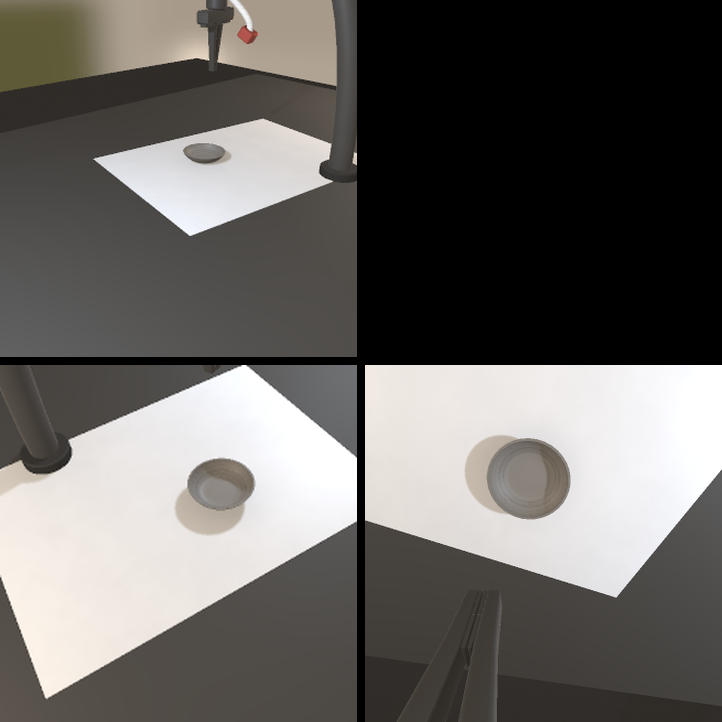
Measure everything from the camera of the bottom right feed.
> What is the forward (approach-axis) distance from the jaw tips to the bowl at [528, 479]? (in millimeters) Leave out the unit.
220
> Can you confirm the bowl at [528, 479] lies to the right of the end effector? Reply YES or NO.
YES
